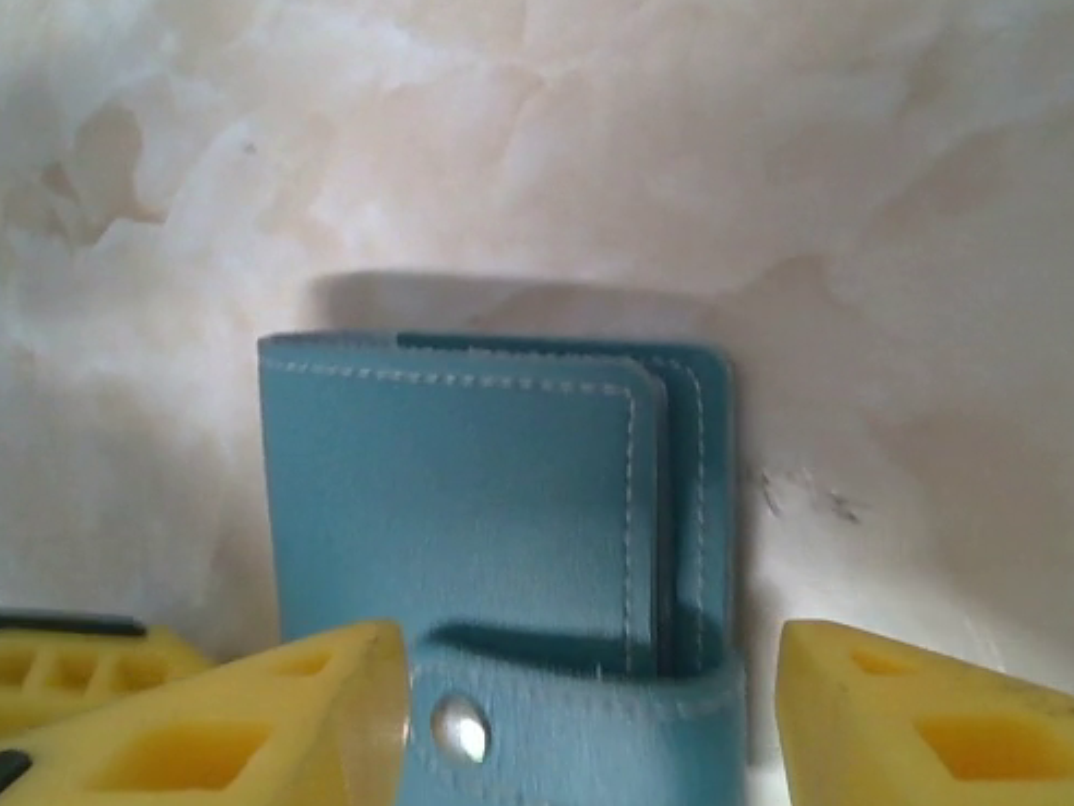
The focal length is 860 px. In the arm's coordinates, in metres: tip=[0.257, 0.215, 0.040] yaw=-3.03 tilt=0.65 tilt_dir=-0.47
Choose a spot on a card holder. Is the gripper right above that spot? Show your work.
Card holder: pixel (479, 503)
Spot straight below the gripper: (629, 633)
Gap right in the image ~ -0.020 m
Gap up in the image ~ 0.013 m
Image right, in the arm's axes = (cos(yaw), sin(yaw)) = (cos(-3.03), sin(-3.03)) = (-0.994, -0.111)
Image up, in the arm's axes = (-sin(yaw), cos(yaw)) = (0.111, -0.994)
Move = gap right * image right + gap up * image up = -0.020 * (-0.994, -0.111) + 0.013 * (0.111, -0.994) = (0.021, -0.011) m
New position = tip + move = (0.257, 0.215) + (0.021, -0.011) = (0.278, 0.204) m
Distance to move = sqrt(0.021**2 + (-0.011)**2) = 0.024 m
Lined up (within 0.02 m)? 0.024 >= 0.02, so no
